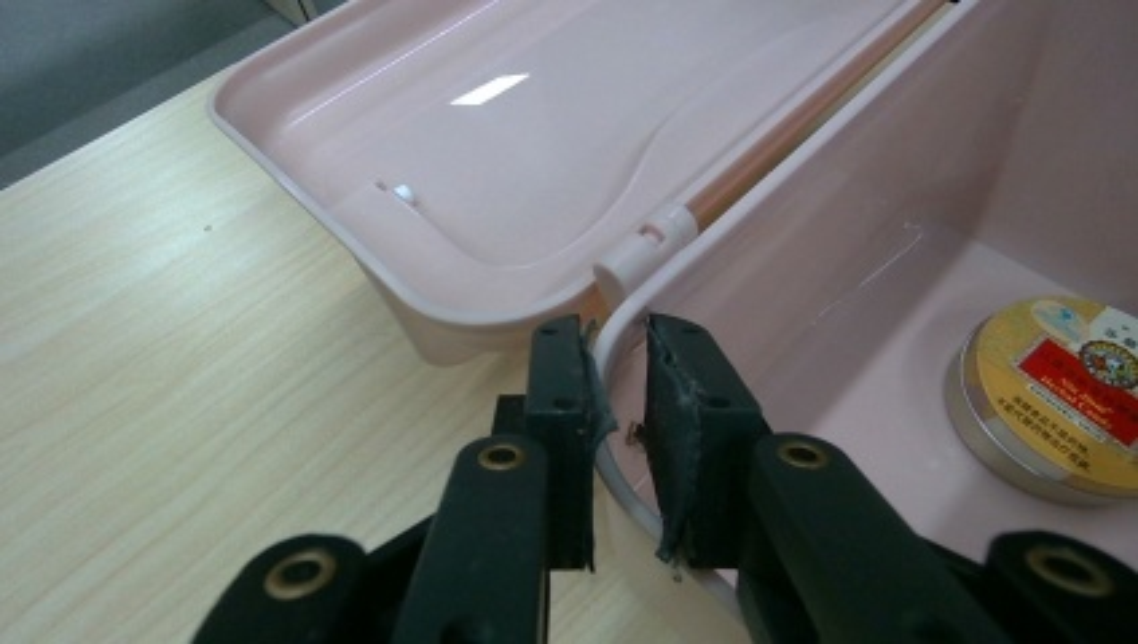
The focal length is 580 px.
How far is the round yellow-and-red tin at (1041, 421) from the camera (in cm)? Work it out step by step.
Actual size ≈ 7.2 cm
Edges: (1041, 299), (1041, 495)
Size in pixels = 495 - 299 = 196 px
Depth = focal length · actual size / size in pixels = 580 · 7.2 / 196 = 21.3 cm
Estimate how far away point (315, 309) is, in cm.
26.6
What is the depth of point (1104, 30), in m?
0.186
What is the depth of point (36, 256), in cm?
29.7
